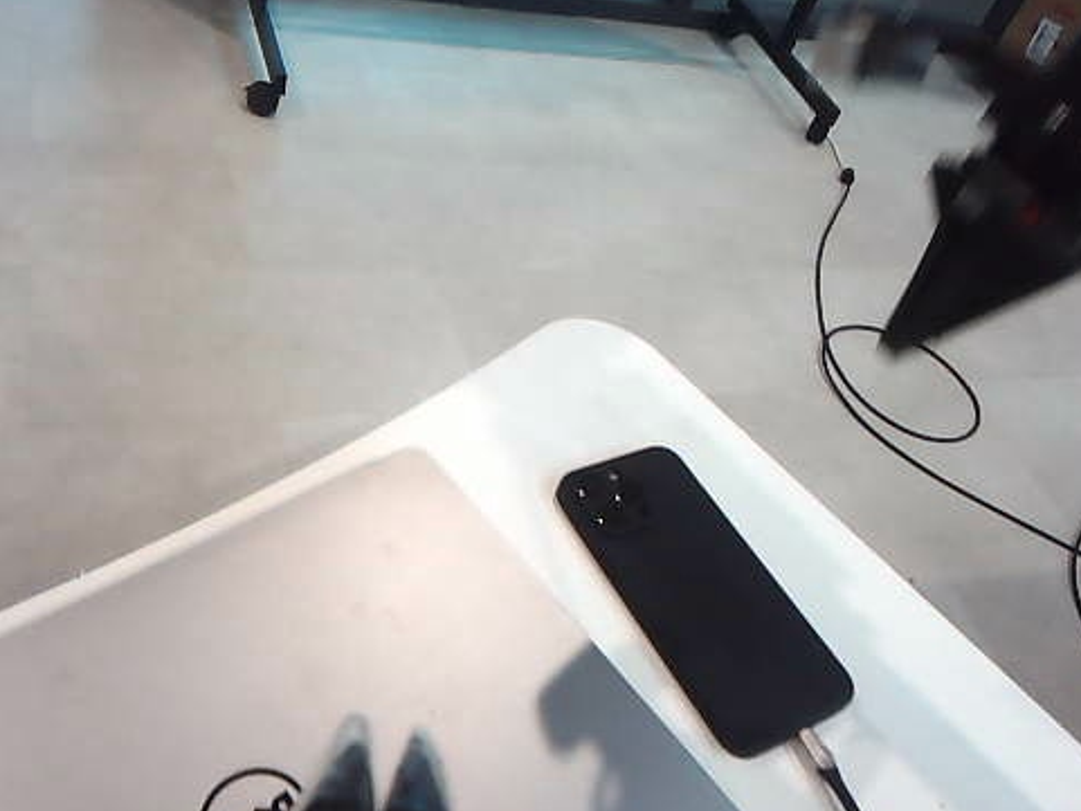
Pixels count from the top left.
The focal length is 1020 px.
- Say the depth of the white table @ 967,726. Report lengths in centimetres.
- ~49.8 centimetres
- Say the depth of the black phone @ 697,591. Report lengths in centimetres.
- ~49.4 centimetres
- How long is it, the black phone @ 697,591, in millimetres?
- ~163 millimetres
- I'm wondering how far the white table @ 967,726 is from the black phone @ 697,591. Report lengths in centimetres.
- ~14.7 centimetres
